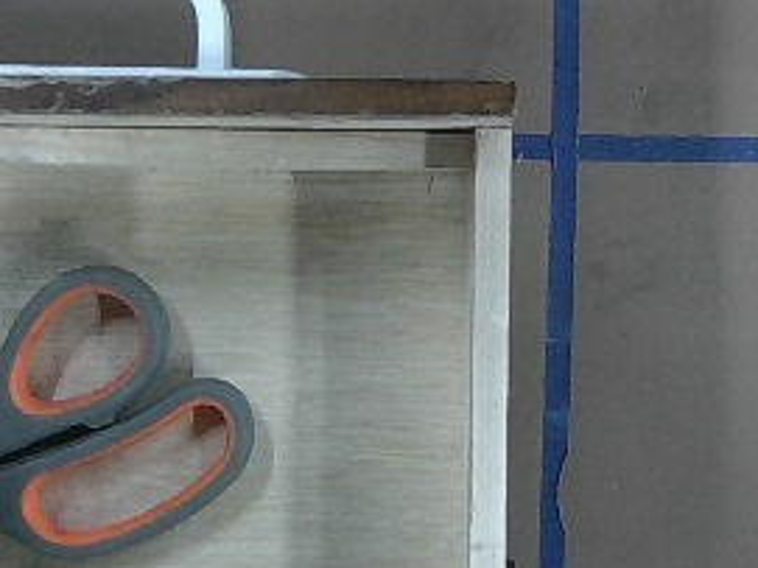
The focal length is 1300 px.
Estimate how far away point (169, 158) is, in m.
0.349
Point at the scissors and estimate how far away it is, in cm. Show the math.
Position in the image: (79, 398)
Edge pixels: (9, 338), (168, 526)
Size in pixels = √((168 - 9)² + (526 - 338)²) = 246 px
Physical size ≈ 7.0 cm
Depth = focal length × physical size / size in pixels = 1300 × 7.0 / 246 = 37.0 cm
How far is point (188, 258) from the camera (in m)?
0.380
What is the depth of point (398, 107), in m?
0.319
